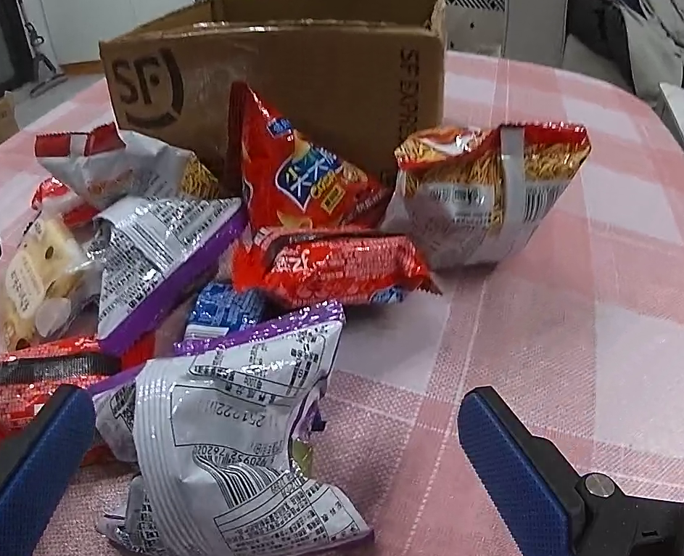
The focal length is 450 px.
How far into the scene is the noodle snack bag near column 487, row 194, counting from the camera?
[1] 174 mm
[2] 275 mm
[1]
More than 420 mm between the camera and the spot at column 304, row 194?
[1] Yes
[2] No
[2]
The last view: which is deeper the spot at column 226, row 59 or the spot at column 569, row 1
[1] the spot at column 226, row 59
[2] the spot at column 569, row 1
[2]
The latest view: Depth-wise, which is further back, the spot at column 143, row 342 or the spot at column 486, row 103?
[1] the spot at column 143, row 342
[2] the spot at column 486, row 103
[2]
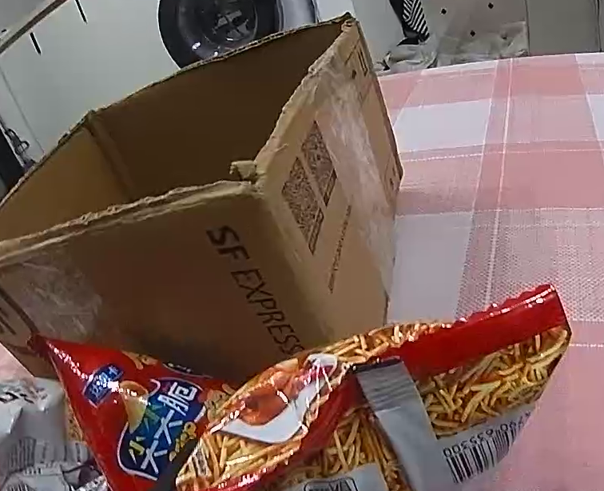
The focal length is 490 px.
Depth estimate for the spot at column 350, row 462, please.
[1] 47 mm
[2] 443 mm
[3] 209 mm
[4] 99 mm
[4]
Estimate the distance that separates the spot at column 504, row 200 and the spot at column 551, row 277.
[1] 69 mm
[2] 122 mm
[1]
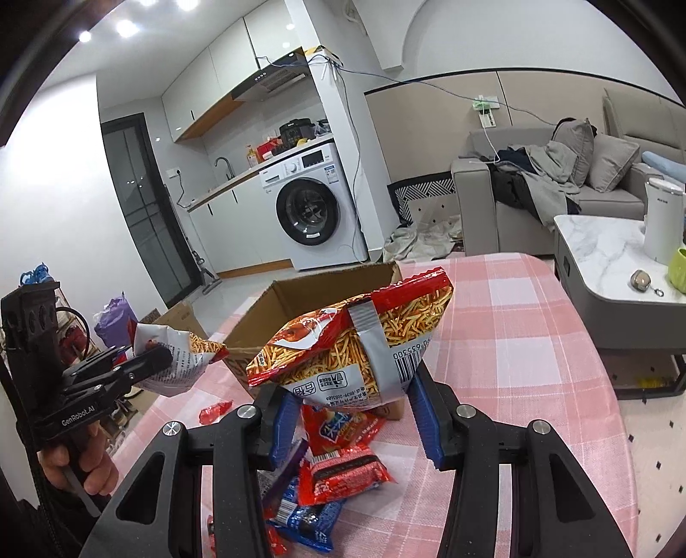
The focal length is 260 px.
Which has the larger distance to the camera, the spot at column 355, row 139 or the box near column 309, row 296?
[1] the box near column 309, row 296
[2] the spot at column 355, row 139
[2]
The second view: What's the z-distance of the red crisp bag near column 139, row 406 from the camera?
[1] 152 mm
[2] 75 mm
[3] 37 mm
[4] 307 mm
[1]
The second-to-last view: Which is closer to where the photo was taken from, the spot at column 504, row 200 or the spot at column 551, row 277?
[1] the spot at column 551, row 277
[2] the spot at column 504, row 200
[1]
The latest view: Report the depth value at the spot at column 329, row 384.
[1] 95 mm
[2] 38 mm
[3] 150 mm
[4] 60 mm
[1]
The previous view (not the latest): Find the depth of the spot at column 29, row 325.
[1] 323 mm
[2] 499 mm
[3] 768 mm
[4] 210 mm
[4]
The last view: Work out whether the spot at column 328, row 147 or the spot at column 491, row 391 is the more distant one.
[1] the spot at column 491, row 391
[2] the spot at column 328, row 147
[2]
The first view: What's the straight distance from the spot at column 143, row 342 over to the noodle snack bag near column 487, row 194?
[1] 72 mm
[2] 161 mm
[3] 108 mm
[2]
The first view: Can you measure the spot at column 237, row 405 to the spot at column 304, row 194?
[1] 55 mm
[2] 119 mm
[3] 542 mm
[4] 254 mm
[2]
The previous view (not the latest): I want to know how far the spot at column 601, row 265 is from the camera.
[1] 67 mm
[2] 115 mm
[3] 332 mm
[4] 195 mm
[4]
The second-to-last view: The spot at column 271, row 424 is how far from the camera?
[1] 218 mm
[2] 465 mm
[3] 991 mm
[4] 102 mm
[4]
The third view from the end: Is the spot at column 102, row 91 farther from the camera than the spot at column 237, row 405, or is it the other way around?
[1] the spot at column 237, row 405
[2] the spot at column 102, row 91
[2]
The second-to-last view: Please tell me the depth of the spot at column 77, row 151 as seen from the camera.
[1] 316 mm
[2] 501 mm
[1]
